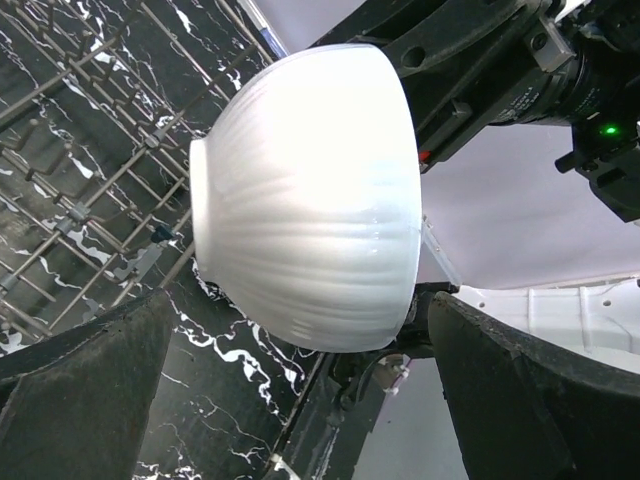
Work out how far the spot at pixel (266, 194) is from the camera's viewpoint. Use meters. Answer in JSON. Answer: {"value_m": 0.125}
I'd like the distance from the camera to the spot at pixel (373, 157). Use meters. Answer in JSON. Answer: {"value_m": 0.122}
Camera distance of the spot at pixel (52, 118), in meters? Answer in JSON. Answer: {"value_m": 0.379}
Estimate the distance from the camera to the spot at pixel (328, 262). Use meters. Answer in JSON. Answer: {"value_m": 0.124}
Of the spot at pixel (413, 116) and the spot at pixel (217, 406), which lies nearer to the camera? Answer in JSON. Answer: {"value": "spot at pixel (413, 116)"}
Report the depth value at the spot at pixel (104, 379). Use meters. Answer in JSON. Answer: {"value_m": 0.097}
